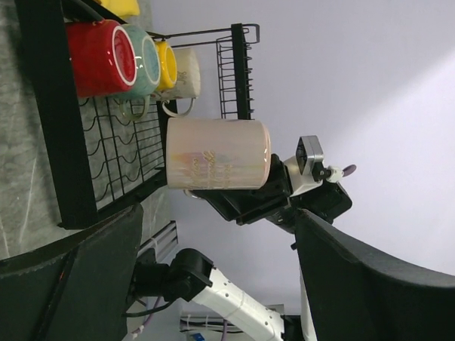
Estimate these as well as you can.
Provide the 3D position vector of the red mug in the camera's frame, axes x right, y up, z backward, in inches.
(-5.5, 5.3, -12.7)
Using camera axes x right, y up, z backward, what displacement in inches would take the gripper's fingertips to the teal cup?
(-4.5, 7.4, -11.3)
